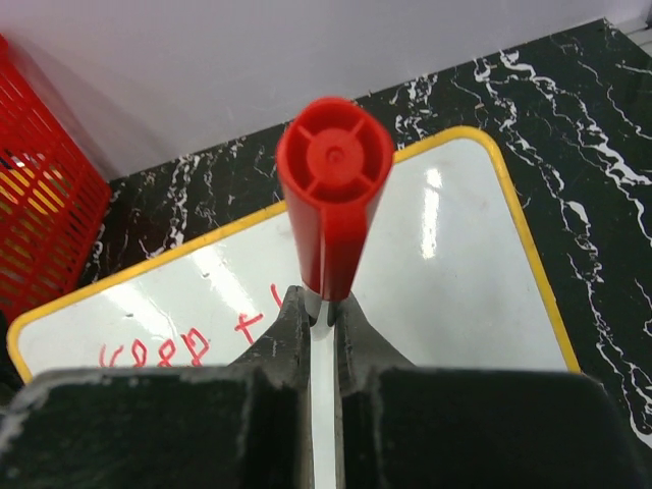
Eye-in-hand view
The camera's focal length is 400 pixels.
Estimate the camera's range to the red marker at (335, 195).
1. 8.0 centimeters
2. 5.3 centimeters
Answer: 2. 5.3 centimeters
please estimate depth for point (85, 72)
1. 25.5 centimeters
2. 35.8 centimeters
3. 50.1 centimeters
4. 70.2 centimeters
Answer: 3. 50.1 centimeters
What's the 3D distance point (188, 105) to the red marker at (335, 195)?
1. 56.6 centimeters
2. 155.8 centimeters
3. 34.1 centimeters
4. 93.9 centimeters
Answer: 1. 56.6 centimeters
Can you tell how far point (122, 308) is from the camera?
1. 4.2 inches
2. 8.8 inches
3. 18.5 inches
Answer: 2. 8.8 inches
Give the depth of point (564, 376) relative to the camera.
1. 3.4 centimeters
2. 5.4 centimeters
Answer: 1. 3.4 centimeters
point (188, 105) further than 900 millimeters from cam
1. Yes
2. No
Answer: 2. No
